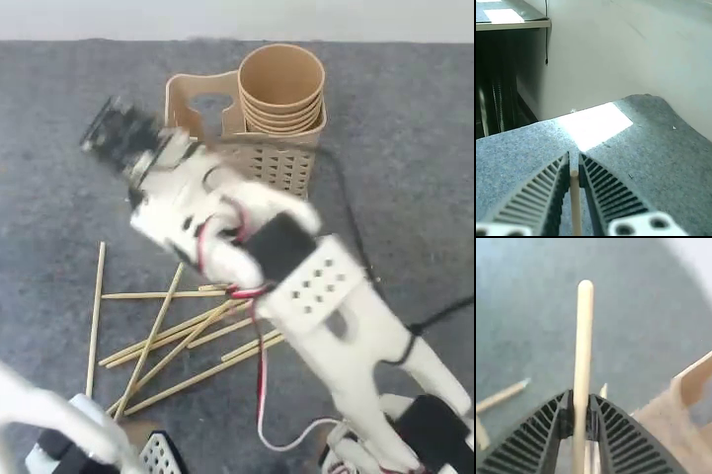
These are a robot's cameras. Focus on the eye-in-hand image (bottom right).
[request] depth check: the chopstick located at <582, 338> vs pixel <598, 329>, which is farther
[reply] Pixel <598, 329>
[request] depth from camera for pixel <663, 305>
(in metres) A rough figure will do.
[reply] 0.43 metres
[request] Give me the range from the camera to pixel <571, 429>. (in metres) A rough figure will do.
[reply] 0.12 metres
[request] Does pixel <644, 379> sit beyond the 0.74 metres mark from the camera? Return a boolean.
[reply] False
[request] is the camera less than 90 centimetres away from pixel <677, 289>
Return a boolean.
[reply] True
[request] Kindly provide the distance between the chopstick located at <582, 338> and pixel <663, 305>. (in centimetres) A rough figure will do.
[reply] 33 centimetres
